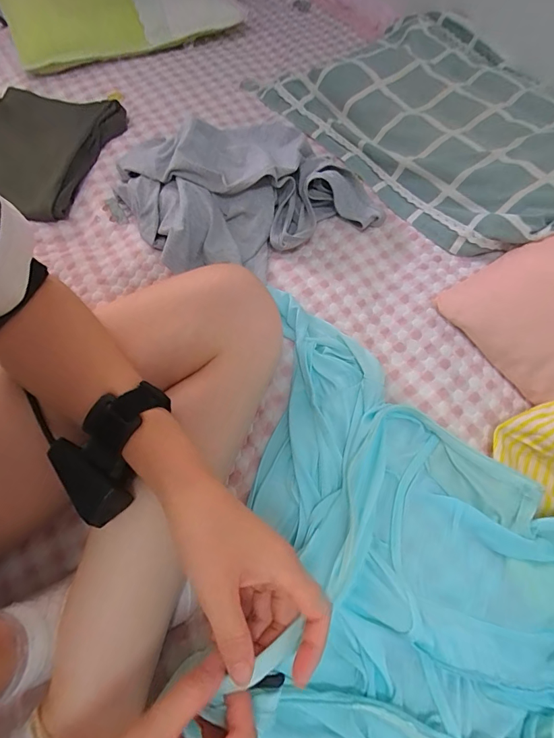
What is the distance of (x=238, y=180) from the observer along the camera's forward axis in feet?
1.60

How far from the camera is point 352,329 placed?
0.46 meters

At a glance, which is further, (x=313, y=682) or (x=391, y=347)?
(x=391, y=347)

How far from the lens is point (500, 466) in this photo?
1.198 ft

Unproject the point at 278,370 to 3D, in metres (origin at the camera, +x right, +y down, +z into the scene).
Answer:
(0.002, 0.000, 0.440)

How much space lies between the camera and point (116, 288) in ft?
1.57

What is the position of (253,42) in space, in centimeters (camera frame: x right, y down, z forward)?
(-4.5, -63.1, 71.8)

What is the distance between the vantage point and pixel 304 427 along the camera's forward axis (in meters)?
0.40

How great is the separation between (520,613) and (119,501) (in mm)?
338

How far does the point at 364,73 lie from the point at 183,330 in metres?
0.54

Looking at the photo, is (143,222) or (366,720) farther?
(143,222)

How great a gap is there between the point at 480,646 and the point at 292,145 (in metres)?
0.61

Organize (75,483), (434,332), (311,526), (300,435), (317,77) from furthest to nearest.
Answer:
(317,77) > (434,332) > (300,435) > (311,526) > (75,483)

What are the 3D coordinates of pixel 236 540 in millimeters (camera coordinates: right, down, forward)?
(-25, 107, 252)

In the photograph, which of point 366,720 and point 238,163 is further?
point 238,163

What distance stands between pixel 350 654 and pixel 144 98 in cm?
82.9

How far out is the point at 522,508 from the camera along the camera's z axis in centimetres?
35.6

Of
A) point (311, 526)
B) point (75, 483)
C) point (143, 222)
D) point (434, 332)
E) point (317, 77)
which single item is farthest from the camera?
point (317, 77)

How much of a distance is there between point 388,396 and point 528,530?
0.17 metres

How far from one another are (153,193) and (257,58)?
44.2 centimetres

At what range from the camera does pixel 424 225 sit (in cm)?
52.0

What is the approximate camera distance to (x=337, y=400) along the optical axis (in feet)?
1.34

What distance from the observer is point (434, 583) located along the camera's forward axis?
1.123 feet
